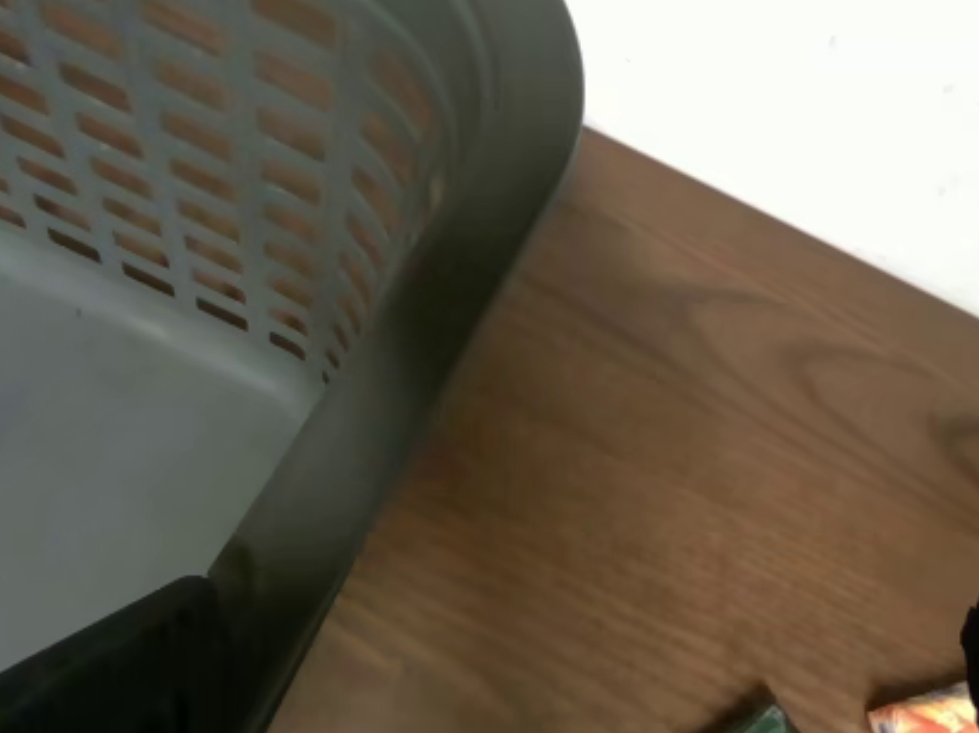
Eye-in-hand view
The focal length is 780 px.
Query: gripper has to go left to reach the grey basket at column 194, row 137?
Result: yes
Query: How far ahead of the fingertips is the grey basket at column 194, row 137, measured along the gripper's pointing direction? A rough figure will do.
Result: 19 cm
